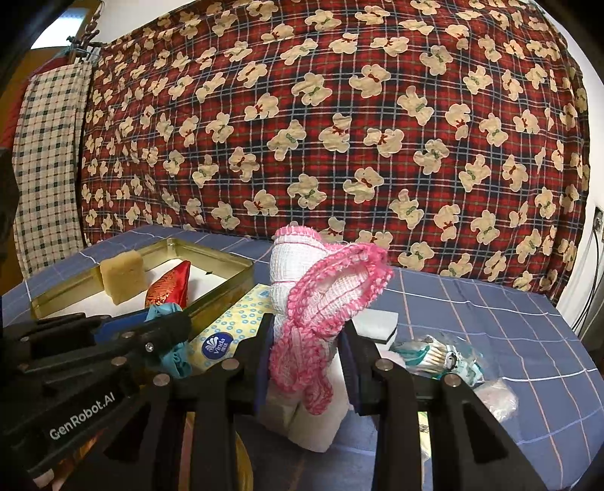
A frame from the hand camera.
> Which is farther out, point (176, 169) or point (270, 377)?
point (176, 169)
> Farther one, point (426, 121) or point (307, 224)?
point (307, 224)
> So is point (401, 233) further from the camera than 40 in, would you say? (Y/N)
N
